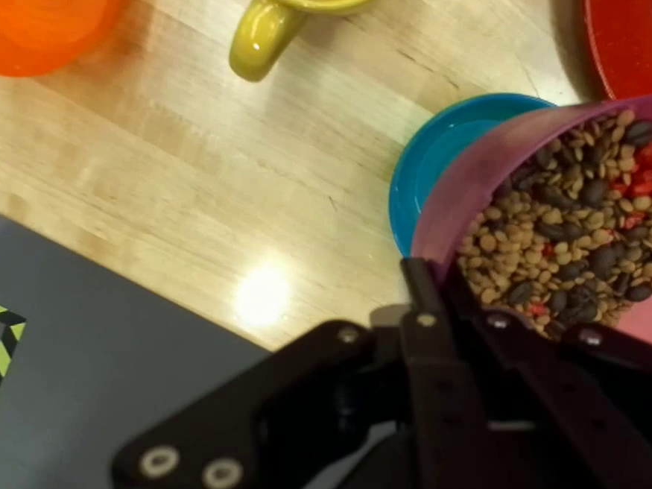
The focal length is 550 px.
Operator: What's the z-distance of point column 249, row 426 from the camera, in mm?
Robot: about 91 mm
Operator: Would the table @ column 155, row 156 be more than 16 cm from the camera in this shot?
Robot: yes
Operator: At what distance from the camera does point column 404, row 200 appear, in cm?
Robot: about 33.3 cm
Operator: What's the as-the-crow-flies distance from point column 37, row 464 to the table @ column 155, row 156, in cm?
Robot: about 172.8 cm
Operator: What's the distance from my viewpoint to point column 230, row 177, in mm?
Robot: about 366 mm
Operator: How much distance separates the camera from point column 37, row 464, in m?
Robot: about 1.718 m
